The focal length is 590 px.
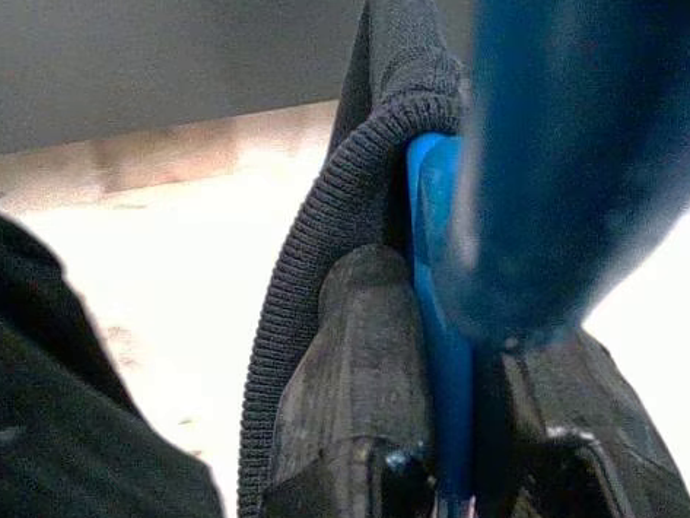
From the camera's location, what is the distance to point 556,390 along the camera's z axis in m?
0.06

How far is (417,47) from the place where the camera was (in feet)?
0.38

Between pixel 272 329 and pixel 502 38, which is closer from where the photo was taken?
pixel 502 38

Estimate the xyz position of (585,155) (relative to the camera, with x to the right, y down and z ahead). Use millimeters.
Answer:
(26, -11, 63)

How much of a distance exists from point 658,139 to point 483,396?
1.31 inches

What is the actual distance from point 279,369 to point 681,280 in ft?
3.27

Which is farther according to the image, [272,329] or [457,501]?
[272,329]

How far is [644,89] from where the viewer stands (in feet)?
0.19

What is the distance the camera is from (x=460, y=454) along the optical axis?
0.07 m

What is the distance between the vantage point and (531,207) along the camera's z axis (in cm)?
6.9

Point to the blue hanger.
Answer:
[436,302]

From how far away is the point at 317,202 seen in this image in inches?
3.74

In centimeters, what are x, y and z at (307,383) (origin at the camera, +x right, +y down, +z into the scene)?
(-0.4, 1.3, 6.4)

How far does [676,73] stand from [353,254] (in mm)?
49

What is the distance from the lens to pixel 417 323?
7.0cm

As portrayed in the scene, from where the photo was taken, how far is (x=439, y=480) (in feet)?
0.23

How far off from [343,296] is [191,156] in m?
0.98

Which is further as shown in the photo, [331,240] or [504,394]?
[331,240]
